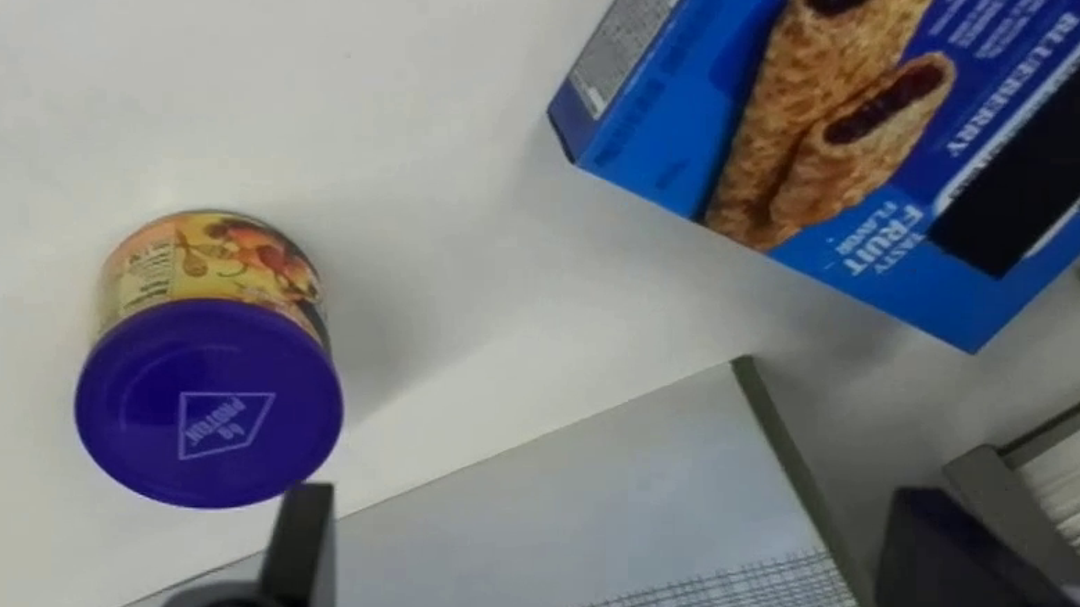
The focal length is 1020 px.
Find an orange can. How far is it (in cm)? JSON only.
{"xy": [211, 330], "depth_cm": 31.7}
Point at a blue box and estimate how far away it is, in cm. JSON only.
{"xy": [906, 121], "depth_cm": 31.5}
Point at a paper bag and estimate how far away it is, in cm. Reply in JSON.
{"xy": [573, 537], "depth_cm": 40.1}
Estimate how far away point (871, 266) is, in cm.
35.2
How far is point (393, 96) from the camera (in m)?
0.338
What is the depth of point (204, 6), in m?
0.309
